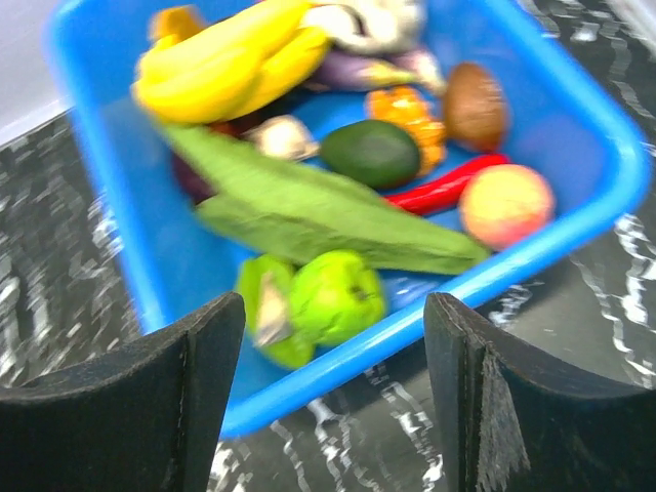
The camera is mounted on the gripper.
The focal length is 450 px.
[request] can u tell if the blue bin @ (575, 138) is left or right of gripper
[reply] Going by the photo, right.
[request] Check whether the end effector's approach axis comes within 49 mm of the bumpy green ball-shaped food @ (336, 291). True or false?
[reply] False
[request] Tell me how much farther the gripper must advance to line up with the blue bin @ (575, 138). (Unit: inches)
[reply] Looks like 5.6 in.
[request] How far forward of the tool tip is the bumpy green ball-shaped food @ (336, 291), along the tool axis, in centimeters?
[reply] About 8.4 cm, forward only.
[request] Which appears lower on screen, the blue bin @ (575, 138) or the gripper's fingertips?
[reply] In the image, the gripper's fingertips appear lower than the blue bin @ (575, 138).
